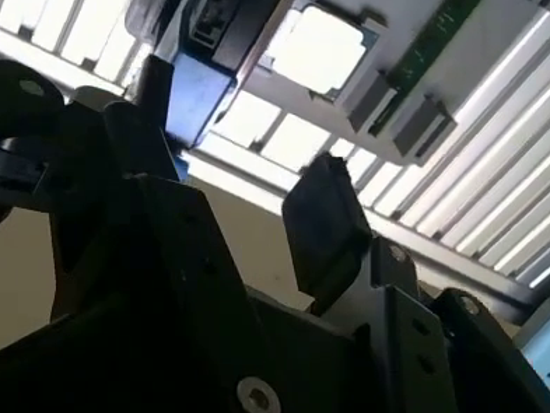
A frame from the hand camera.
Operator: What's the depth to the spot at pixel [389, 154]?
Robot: roughly 14.5 in
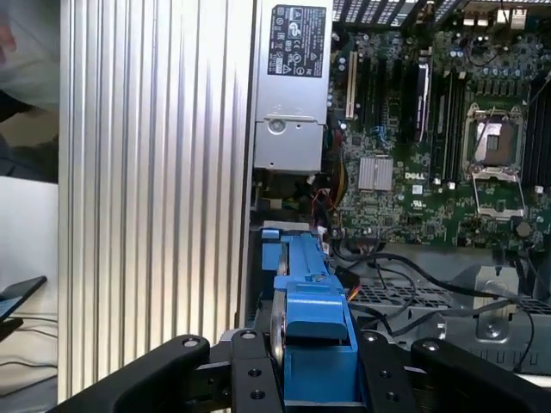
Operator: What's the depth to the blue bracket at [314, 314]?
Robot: roughly 3.9 in
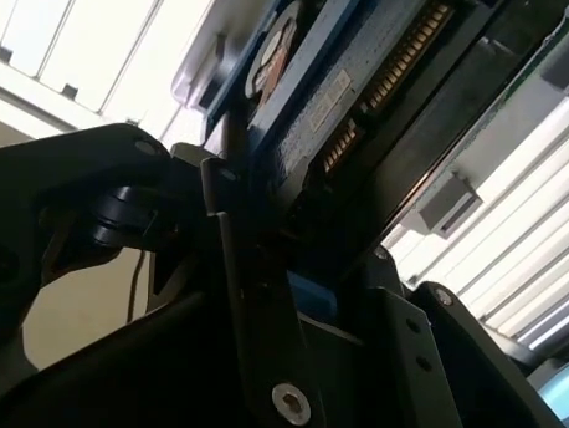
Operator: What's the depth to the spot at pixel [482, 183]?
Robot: roughly 13.2 in
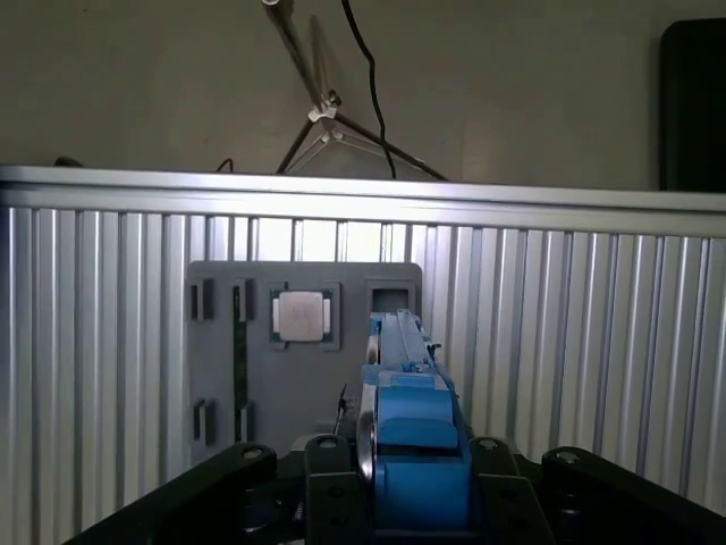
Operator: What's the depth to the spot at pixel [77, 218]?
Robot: roughly 15.7 in
